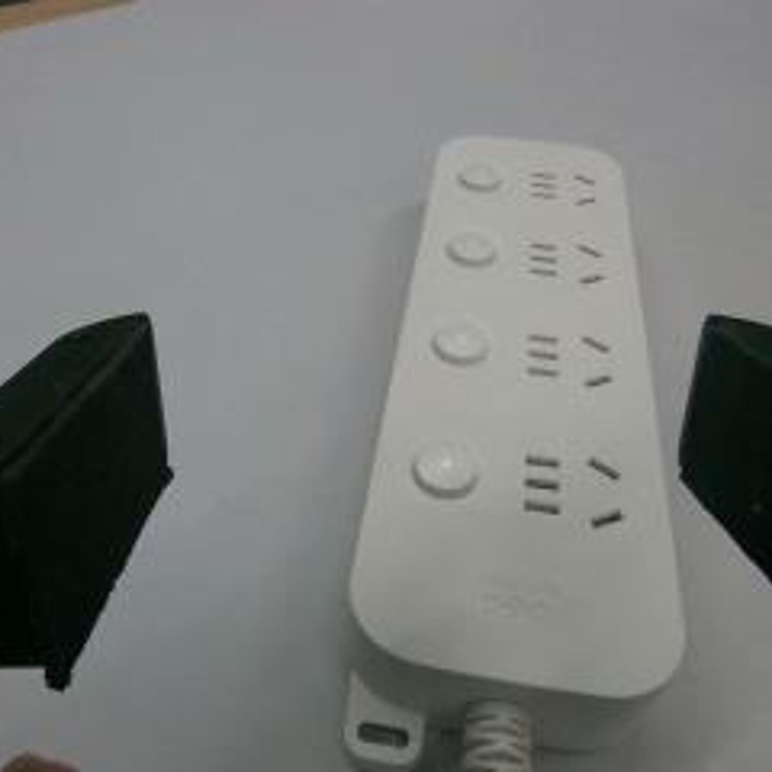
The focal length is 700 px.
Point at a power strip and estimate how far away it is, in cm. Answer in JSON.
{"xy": [516, 435], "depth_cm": 16.9}
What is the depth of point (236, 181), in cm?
30.1
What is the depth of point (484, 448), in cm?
16.6
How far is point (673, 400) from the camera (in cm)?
21.8
